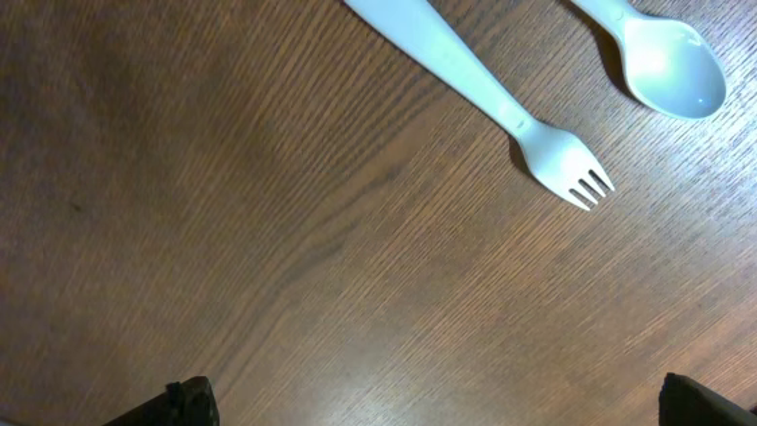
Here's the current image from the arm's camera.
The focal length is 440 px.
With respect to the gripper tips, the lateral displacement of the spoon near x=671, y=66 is 10.4 cm right.
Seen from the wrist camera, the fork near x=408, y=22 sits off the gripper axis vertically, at 7.9 cm up.
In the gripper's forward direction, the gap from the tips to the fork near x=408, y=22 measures 12.6 cm.
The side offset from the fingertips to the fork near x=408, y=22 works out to 0.8 cm left.
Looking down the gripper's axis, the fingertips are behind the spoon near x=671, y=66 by 12.9 cm.
